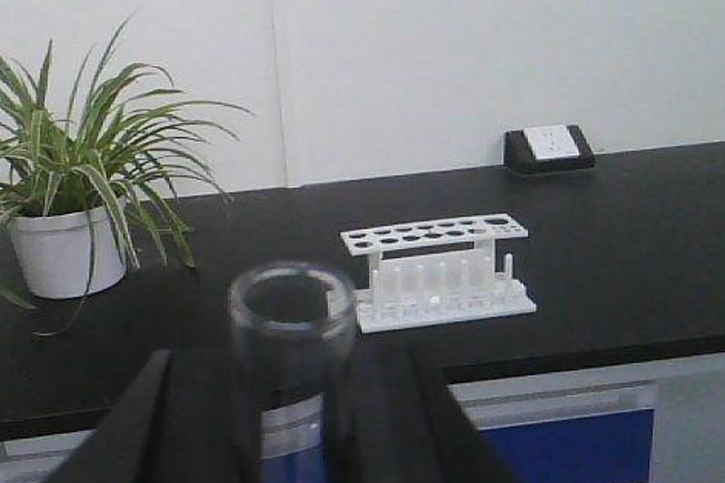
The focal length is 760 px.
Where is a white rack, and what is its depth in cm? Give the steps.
Location: (448, 286)
Opposite edges: (432, 221), (445, 321)
Size in pixels = sqrt((445 - 432)**2 + (321 - 221)**2) = 101 px
True size ~ 12.8 cm
Depth = focal length * true size / size in pixels = 760 * 12.8 / 101 = 96.3 cm
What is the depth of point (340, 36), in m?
1.45
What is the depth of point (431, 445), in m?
0.09
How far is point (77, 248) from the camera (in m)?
1.05
